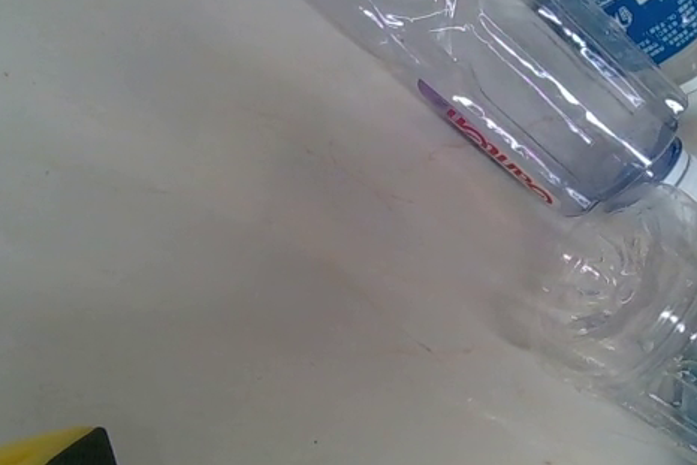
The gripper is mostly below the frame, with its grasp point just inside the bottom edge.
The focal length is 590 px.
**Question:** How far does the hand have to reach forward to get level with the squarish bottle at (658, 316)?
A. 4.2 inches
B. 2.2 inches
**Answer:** B

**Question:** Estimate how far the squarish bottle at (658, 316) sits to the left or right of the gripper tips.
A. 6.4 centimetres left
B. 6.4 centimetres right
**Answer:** B

